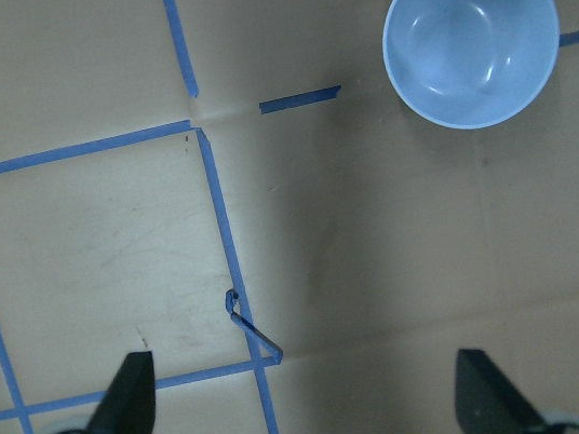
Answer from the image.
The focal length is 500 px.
the blue bowl at pixel (x=470, y=37) approach depth from the gripper tips - 28.2 centimetres
fingertip-to-blue bowl at pixel (x=470, y=37) lateral offset - 15.9 centimetres right
Aim at the blue bowl at pixel (x=470, y=37) image vertical direction - up
